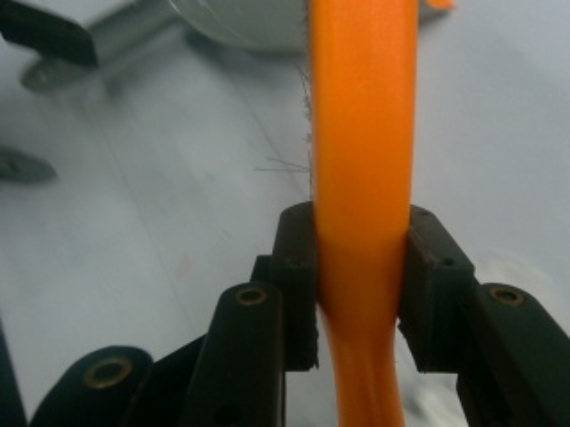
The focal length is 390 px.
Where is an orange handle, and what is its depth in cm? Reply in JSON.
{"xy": [364, 31], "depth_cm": 7.8}
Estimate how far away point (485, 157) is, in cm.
21.0
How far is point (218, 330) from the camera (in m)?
0.063
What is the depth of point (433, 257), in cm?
7.8
